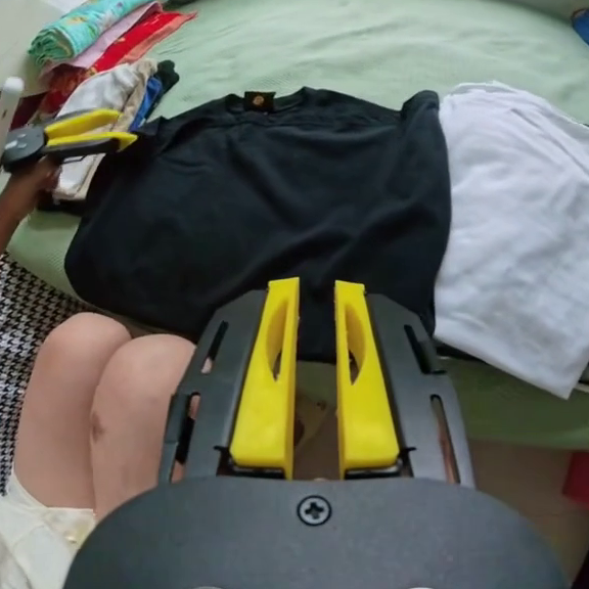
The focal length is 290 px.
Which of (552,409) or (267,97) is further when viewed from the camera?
(267,97)

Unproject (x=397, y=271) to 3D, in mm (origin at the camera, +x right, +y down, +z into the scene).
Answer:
(92, -21, 244)

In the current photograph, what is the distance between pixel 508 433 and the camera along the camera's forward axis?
24.3 cm

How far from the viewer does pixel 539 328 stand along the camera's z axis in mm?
190

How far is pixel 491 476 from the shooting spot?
54.8 cm

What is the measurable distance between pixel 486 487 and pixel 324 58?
1.098m

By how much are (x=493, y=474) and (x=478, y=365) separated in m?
0.612

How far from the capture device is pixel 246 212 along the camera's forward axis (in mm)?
359

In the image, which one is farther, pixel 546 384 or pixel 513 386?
pixel 513 386

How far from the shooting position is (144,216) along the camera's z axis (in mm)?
409

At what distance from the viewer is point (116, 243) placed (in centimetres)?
40.9

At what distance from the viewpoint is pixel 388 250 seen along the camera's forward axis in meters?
0.255

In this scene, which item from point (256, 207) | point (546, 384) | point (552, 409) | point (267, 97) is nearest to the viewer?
point (546, 384)

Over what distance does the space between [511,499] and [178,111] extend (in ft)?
4.073

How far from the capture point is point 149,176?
44.0 cm

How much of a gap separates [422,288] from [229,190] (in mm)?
291

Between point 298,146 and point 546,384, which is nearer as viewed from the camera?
point 546,384

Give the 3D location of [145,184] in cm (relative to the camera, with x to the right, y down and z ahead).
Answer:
(-25.7, -18.4, 43.5)

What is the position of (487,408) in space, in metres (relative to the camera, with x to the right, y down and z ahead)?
(0.202, 0.123, 0.245)

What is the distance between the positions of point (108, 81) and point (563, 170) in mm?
809

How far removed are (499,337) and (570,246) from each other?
12.3 centimetres

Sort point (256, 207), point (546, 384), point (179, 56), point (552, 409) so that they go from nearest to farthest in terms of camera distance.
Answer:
point (546, 384), point (552, 409), point (256, 207), point (179, 56)

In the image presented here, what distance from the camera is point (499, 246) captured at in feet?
0.676
